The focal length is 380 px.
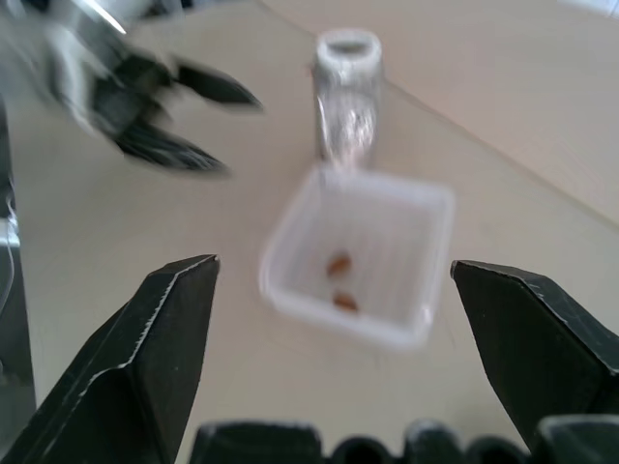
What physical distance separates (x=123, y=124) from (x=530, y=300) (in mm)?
255

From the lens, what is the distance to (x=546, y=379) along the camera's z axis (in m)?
0.068

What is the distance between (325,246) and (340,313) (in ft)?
0.186

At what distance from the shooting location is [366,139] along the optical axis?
31.4 centimetres

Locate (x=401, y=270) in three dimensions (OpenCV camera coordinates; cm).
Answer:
(6.9, 2.9, 27.1)

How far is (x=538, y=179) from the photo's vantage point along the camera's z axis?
32.9 centimetres

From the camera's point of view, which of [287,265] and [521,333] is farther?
[287,265]

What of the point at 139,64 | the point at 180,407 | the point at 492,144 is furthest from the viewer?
the point at 492,144

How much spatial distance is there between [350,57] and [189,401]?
256 mm

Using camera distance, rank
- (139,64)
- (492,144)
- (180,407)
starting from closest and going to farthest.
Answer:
(180,407), (139,64), (492,144)

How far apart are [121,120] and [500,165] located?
312 mm

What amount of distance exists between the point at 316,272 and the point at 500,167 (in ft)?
0.653

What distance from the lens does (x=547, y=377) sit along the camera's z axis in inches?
2.67

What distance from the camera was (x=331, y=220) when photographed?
306 millimetres

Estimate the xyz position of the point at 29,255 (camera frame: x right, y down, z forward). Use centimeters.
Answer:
(-21.9, 2.1, 30.0)

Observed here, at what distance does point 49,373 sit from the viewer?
23.9 centimetres

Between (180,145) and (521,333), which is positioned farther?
(180,145)

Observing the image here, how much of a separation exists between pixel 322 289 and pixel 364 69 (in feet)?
0.519

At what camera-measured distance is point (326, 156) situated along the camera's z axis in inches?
12.97

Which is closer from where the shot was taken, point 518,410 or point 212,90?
point 518,410

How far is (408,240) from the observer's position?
28.8 cm

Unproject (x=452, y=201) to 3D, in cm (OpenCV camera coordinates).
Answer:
(12.1, -2.3, 31.3)

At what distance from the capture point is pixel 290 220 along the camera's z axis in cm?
30.7
